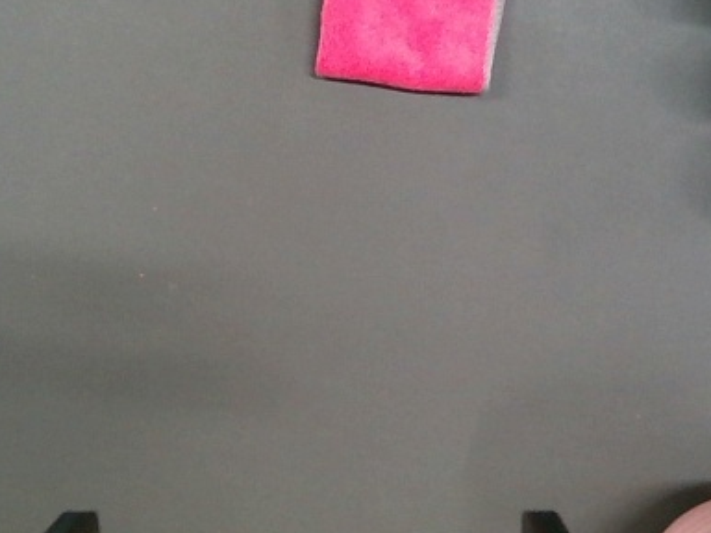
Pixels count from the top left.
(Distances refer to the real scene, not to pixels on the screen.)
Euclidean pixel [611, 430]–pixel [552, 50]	29.8 centimeters
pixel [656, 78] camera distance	50.9 centimeters
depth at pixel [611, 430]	57.3 centimeters
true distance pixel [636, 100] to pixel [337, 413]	32.2 centimeters
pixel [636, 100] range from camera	51.2 centimeters
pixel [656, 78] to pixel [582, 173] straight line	8.1 centimeters
